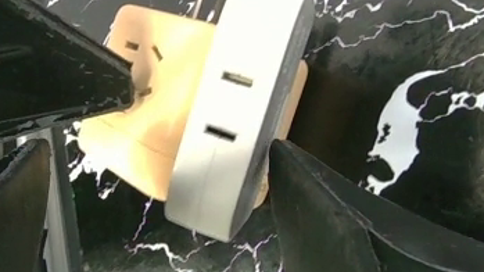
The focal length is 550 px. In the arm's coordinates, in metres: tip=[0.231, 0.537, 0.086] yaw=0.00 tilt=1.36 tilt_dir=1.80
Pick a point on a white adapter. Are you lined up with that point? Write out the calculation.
White adapter: pixel (264, 27)
Going straight down, the gripper lands at: (301, 187)
Offset right in the image: about 0.038 m, ignoring height (the point only appears left of the landing spot because of the viewpoint)
Offset up in the image: about 0.024 m
Image right, in the arm's axes = (cos(yaw), sin(yaw)) = (cos(0.00), sin(0.00)) = (1.000, 0.000)
Image up, in the arm's axes = (-sin(yaw), cos(yaw)) = (0.000, 1.000)
Move = offset right * image right + offset up * image up = 0.038 * (1.000, 0.000) + 0.024 * (0.000, 1.000) = (0.038, 0.024) m
Target = tip + move = (0.231, 0.537) + (0.038, 0.024) = (0.269, 0.561) m
Distance to move = sqrt(0.038^2 + 0.024^2) = 0.045 m
Lined up (within 0.02 m)? 0.045 >= 0.02, so no
